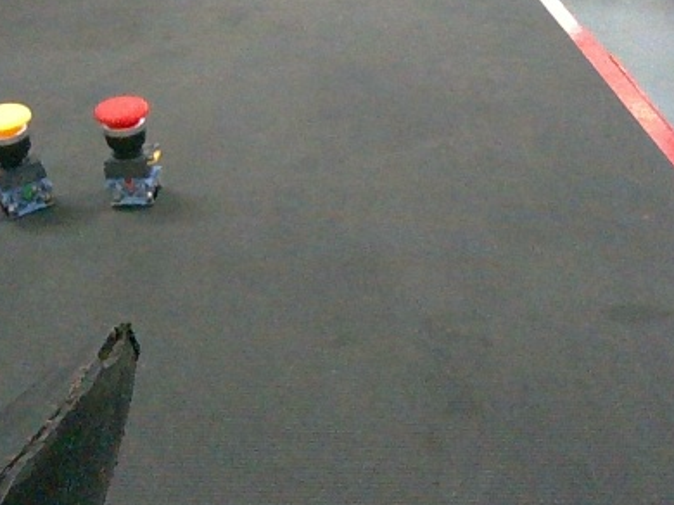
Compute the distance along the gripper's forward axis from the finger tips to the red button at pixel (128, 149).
37.0 centimeters
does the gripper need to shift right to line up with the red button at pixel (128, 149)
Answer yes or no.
no
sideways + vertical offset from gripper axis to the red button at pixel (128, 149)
left by 17.3 centimeters, down by 15.8 centimeters
